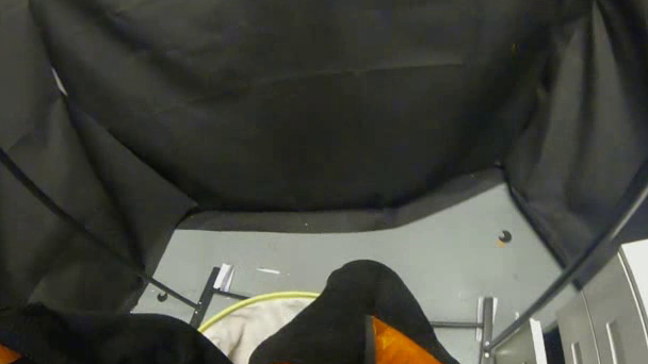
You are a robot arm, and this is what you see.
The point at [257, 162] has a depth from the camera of 105.8 centimetres.
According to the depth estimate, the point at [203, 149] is 103.1 centimetres from the camera.
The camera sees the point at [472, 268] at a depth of 94.6 centimetres.
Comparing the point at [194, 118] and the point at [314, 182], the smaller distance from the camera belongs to the point at [194, 118].
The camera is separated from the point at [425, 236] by 106.8 centimetres.
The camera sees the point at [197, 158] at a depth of 106.0 centimetres.
